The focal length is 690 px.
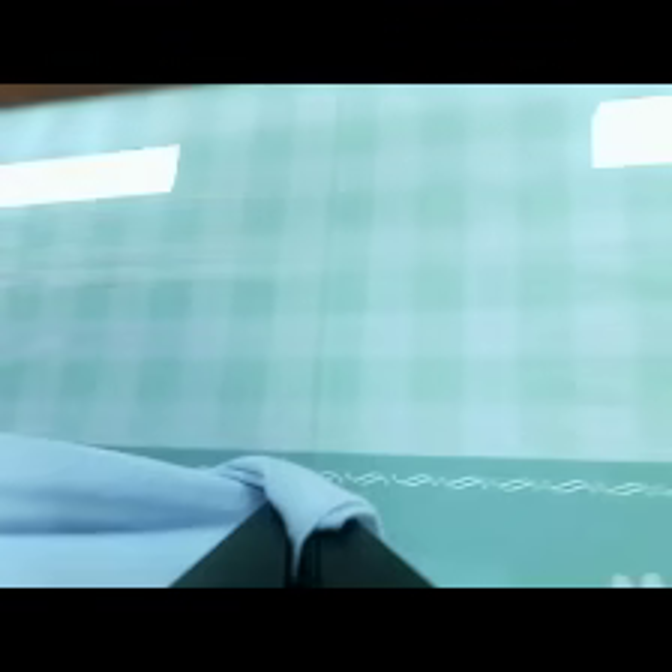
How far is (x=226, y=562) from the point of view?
0.142 m

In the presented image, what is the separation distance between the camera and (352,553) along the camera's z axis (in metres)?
0.147
